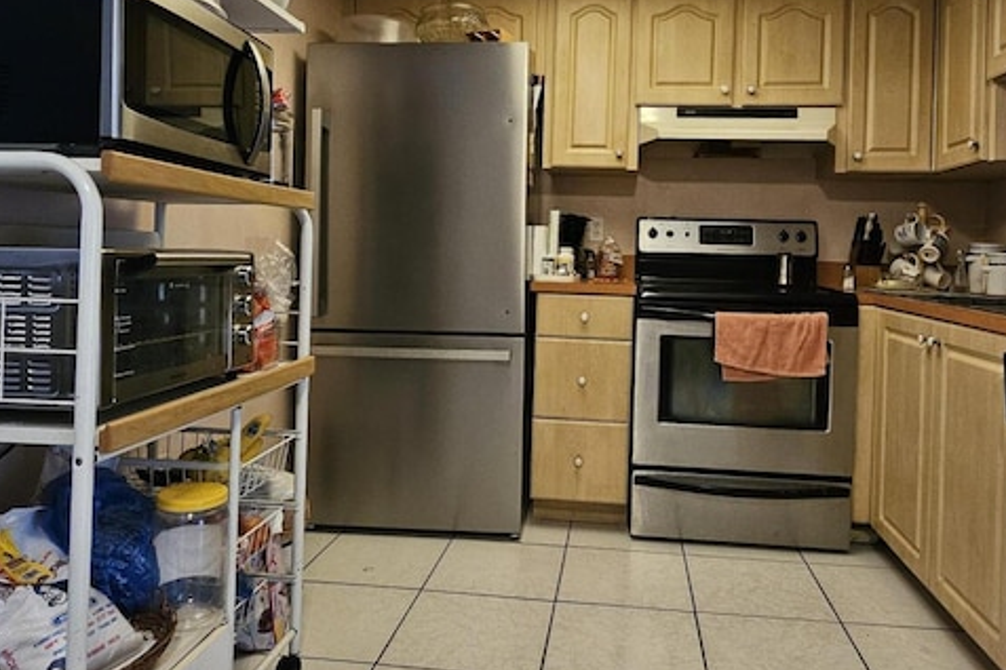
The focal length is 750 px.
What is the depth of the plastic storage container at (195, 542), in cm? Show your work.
Edges: (190, 480), (190, 622)
Real span ≈ 25.7 cm
Span in pixels = 622 - 480 = 142 px
Distance = focal length * real span / span in pixels = 750 * 25.7 / 142 = 135.7 cm
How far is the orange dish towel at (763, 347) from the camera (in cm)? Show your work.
Edges: (713, 347), (828, 347)
Real span ≈ 37.3 cm
Span in pixels = 828 - 713 = 115 px
Distance = focal length * real span / span in pixels = 750 * 37.3 / 115 = 243.3 cm
